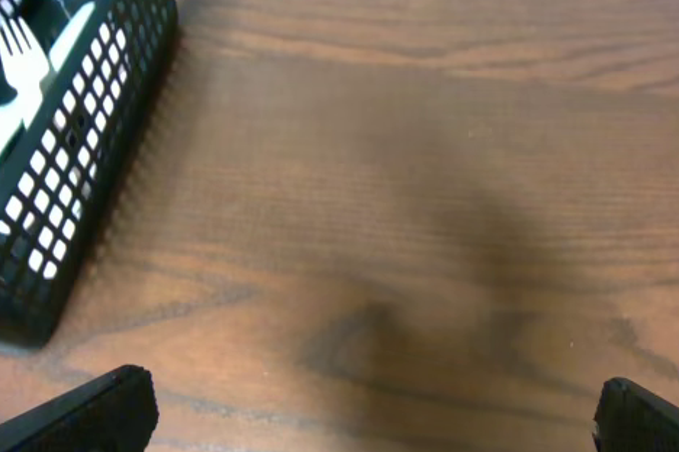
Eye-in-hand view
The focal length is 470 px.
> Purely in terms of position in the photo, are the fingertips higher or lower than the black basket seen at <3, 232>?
Lower
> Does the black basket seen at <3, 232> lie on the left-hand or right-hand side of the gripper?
Left
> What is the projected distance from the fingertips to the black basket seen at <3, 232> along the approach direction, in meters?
0.111 m
